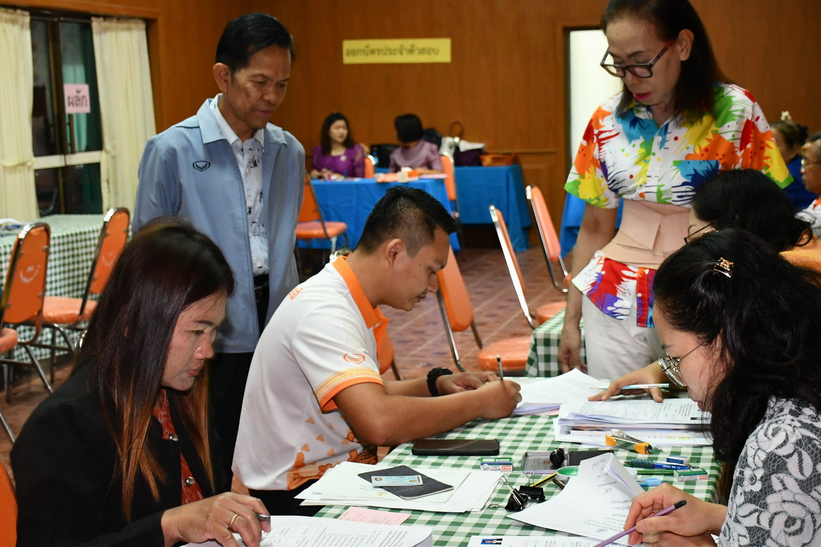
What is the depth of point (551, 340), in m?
3.30
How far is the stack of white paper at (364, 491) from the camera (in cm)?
169.1
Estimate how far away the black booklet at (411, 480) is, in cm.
172.0
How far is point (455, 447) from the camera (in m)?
1.93
